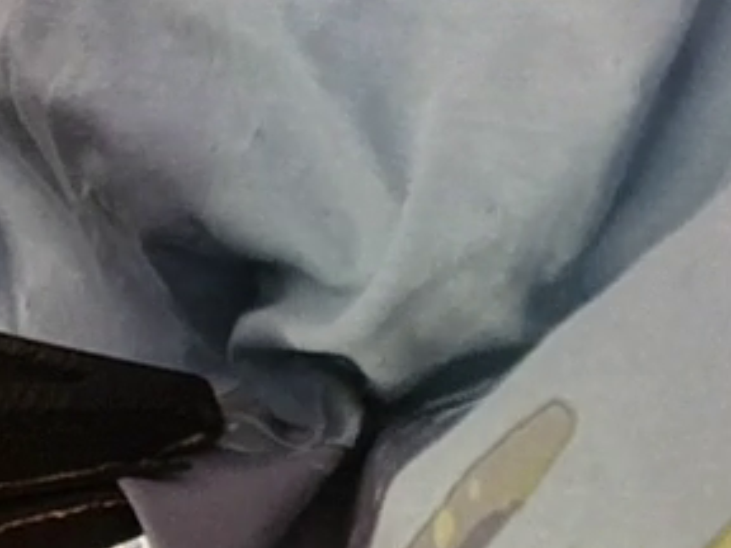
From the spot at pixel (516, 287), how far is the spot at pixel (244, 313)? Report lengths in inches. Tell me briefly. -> The distance is about 1.6 inches.
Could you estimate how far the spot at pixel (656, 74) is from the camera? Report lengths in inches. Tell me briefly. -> It's about 3.2 inches away.
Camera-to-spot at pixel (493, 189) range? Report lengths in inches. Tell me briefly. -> Roughly 3.6 inches.
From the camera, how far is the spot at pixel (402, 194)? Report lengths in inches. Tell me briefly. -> Somewhere near 3.9 inches.
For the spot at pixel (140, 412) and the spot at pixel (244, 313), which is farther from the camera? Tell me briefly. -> That would be the spot at pixel (244, 313).
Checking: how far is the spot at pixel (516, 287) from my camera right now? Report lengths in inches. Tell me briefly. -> I'd say 3.7 inches.
